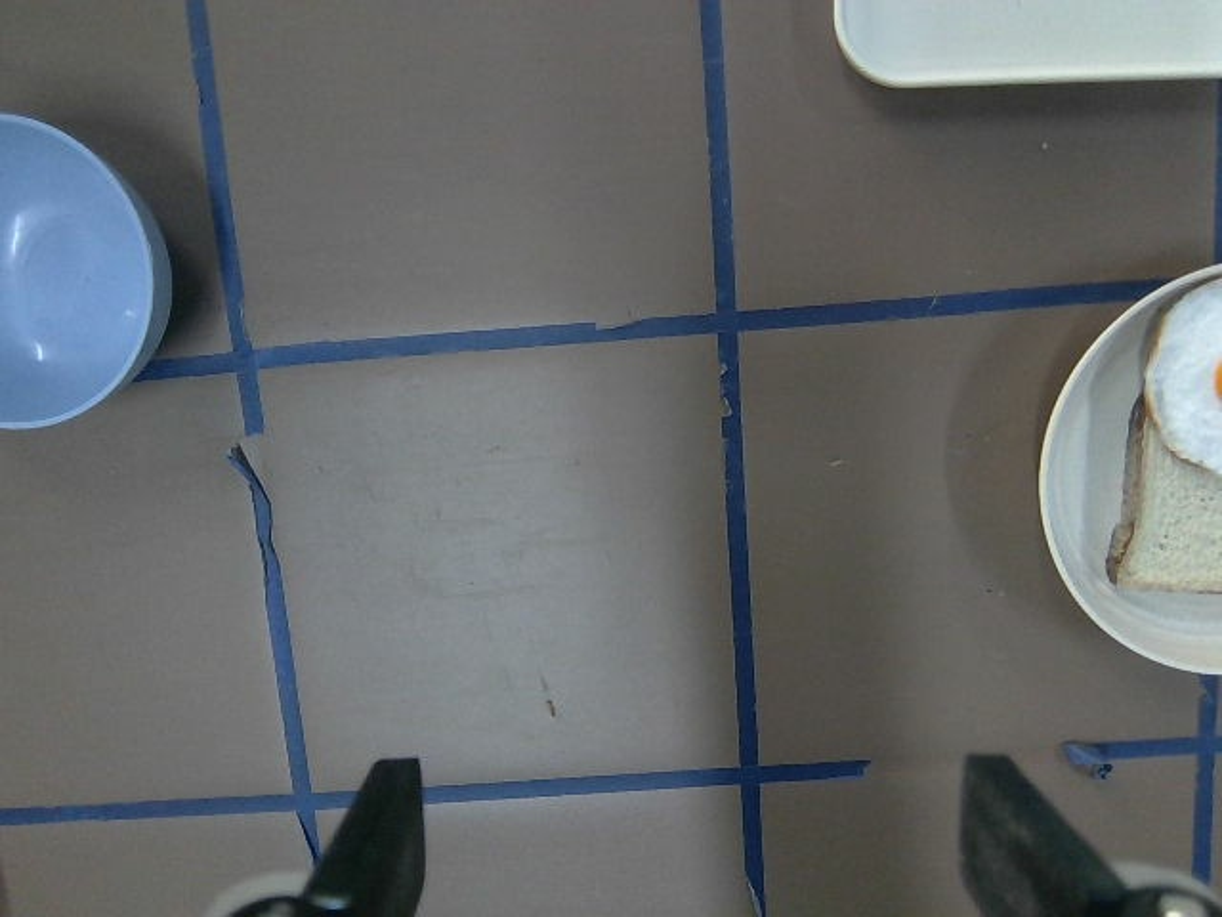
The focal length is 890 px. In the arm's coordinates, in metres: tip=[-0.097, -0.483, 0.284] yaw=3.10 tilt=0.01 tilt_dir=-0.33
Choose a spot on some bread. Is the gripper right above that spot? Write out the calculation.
Bread: pixel (1165, 549)
Going straight down, the gripper lands at: (652, 511)
Offset right in the picture ≈ 0.250 m
Offset up in the picture ≈ -0.022 m
Picture right, in the arm's axes = (cos(yaw), sin(yaw)) = (cos(3.10), sin(3.10)) = (-0.999, 0.042)
Picture up, in the arm's axes = (-sin(yaw), cos(yaw)) = (-0.042, -0.999)
Move = offset right × picture right + offset up × picture up = 0.250 × (-0.999, 0.042) + (-0.022) × (-0.042, -0.999) = (-0.249, 0.032) m
Goal = tip + move = (-0.097, -0.483) + (-0.249, 0.032) = (-0.346, -0.451) m
Length of the move = √((-0.249)² + 0.032²) = 0.251 m
Lined up (within 0.02 m)? 0.251 ≥ 0.02, so no
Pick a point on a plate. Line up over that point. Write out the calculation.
Plate: pixel (1173, 629)
Going straight down, the gripper lands at: (652, 511)
Offset right in the picture ≈ 0.261 m
Offset up in the picture ≈ -0.064 m
Picture right, in the arm's axes = (cos(yaw), sin(yaw)) = (cos(3.10), sin(3.10)) = (-0.999, 0.042)
Picture up, in the arm's axes = (-sin(yaw), cos(yaw)) = (-0.042, -0.999)
Move = offset right × picture right + offset up × picture up = 0.261 × (-0.999, 0.042) + (-0.064) × (-0.042, -0.999) = (-0.258, 0.075) m
Goal = tip + move = (-0.097, -0.483) + (-0.258, 0.075) = (-0.355, -0.408) m
Length of the move = √((-0.258)² + 0.075²) = 0.269 m
Already lined up (within 0.02 m)? 0.269 ≥ 0.02, so no
